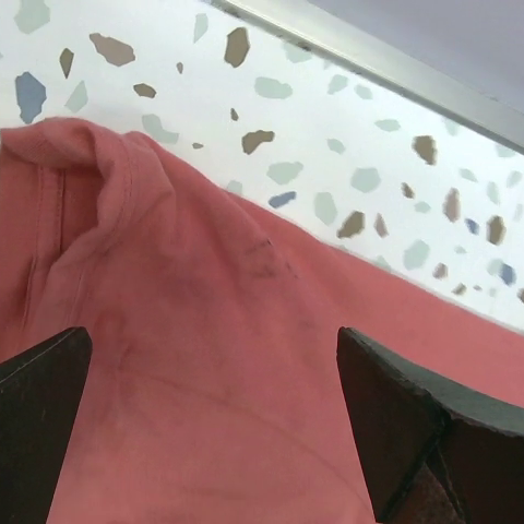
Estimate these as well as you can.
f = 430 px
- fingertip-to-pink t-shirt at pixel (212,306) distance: 2.7 inches
